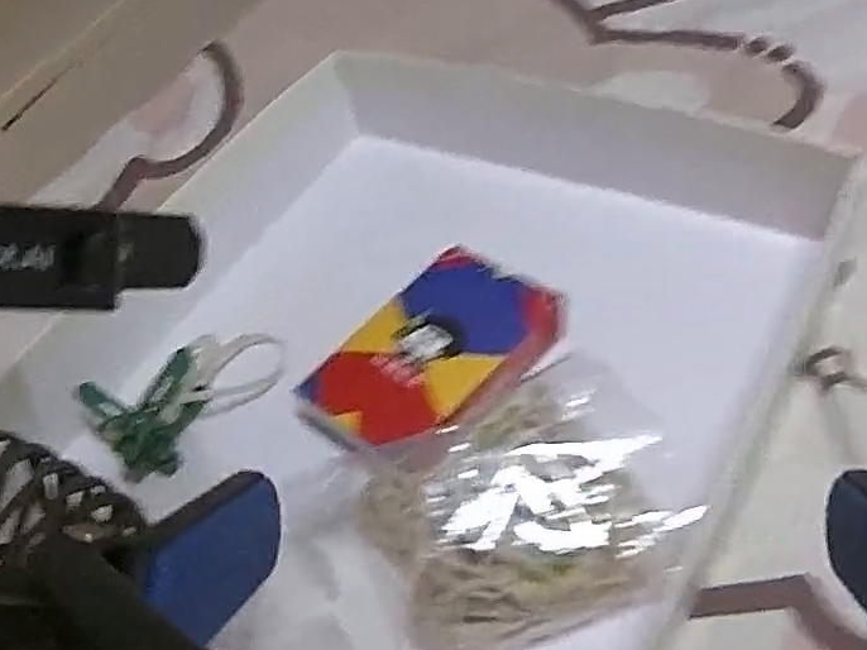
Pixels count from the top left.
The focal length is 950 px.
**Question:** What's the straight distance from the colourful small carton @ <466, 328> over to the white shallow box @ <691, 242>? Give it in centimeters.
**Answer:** About 10.5 cm

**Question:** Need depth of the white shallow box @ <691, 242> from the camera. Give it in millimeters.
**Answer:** About 398 mm

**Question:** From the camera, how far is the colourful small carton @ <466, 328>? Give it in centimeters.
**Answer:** About 35.5 cm

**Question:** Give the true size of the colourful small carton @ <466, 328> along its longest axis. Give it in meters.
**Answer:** About 0.092 m

